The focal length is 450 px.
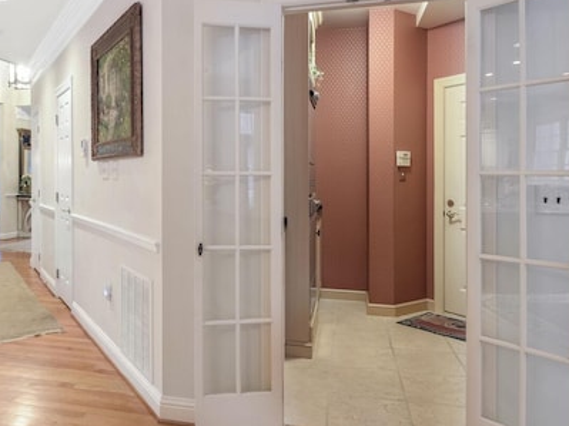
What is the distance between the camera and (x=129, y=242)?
2.79 metres

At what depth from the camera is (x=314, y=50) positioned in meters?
4.48

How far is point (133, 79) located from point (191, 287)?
132cm

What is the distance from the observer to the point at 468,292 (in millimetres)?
2224

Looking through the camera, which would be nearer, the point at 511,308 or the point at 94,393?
the point at 511,308

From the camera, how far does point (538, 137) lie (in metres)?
2.04

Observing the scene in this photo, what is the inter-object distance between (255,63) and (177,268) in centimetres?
112

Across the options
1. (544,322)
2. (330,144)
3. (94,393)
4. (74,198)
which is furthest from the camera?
(330,144)

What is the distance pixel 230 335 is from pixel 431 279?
3.08m

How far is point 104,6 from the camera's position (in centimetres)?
321

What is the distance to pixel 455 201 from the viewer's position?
15.3 feet

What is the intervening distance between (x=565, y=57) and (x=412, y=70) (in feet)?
9.25

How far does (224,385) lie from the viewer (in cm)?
232

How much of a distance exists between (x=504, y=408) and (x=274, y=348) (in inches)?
40.2

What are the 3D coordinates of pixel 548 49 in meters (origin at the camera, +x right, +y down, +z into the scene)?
(1.05, -0.67, 2.01)

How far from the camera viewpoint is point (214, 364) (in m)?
2.31

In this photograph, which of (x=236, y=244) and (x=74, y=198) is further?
(x=74, y=198)

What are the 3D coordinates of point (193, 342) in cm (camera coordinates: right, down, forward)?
(-49, 68, 237)

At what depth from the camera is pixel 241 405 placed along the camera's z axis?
2282 mm

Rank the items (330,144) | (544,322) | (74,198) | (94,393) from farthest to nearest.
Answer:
(330,144), (74,198), (94,393), (544,322)

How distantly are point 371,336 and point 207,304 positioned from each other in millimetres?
2138

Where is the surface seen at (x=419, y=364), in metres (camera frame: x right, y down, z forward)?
(0.94, 1.07, 3.47)

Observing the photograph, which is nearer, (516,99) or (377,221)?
(516,99)
